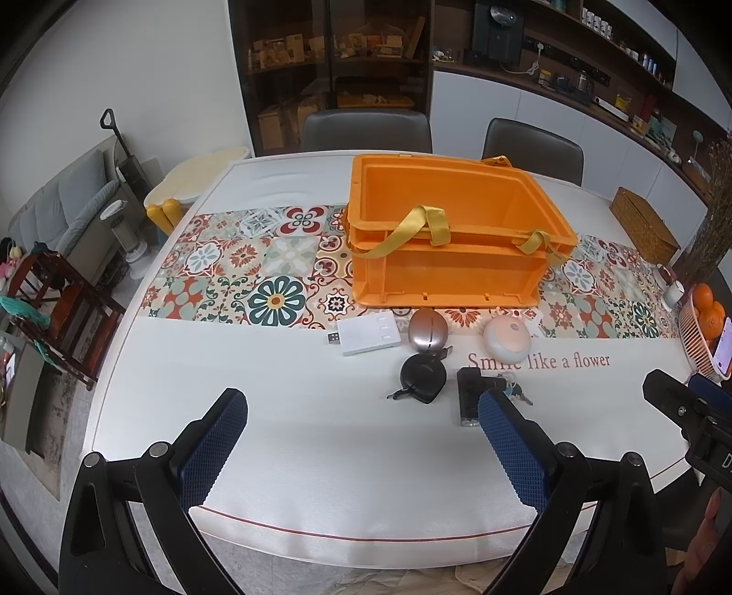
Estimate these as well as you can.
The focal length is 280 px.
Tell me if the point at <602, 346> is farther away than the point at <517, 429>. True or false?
true
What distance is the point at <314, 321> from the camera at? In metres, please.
0.389
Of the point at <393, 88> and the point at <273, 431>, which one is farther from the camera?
point at <393, 88>
